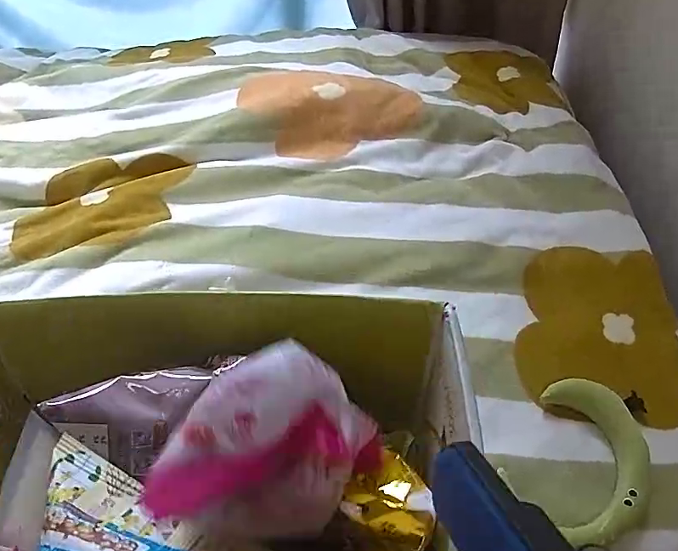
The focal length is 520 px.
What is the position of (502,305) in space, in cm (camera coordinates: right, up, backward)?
(19.3, -3.3, -59.2)

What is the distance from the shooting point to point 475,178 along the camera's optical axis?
2.419 ft

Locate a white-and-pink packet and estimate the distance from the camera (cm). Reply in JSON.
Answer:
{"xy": [267, 449], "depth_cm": 16.7}

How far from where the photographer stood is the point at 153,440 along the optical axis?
0.205m

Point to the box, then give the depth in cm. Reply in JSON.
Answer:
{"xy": [207, 318], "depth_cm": 23.5}

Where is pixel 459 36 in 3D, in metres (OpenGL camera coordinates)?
(0.299, 0.533, -1.091)

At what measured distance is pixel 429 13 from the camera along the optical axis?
112.0 centimetres

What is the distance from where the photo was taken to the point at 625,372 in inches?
20.69

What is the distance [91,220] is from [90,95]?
359 millimetres

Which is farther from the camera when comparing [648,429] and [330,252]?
[330,252]

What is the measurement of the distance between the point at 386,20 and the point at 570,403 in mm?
957

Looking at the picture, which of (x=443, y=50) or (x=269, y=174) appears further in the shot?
(x=443, y=50)

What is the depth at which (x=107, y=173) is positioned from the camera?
28.60 inches

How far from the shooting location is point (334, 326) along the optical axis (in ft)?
0.777

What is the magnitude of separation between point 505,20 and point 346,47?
1.435 ft

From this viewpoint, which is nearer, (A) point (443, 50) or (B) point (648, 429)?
(B) point (648, 429)

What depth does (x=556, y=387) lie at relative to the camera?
0.508m

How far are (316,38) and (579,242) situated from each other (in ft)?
2.306

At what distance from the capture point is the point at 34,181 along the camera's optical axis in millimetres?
721
